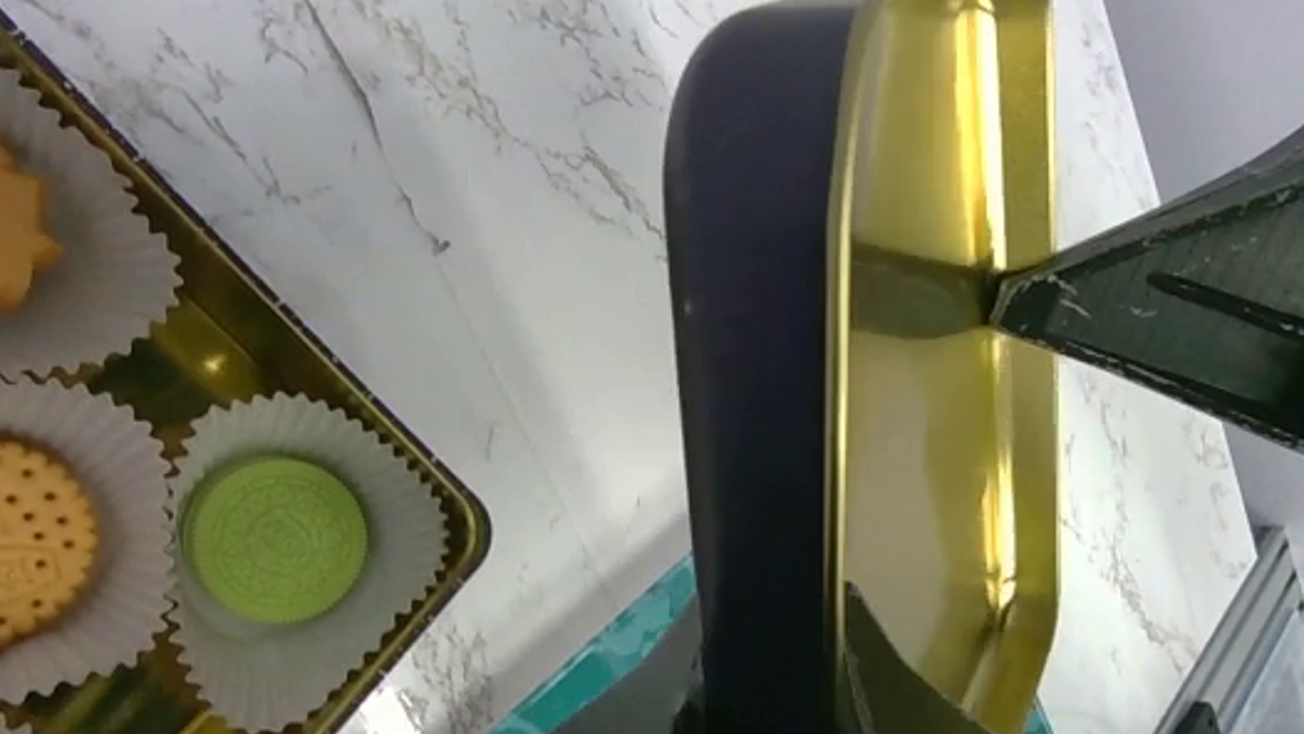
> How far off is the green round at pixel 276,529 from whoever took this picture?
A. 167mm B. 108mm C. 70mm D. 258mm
D.
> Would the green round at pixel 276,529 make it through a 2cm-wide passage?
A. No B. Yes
A.
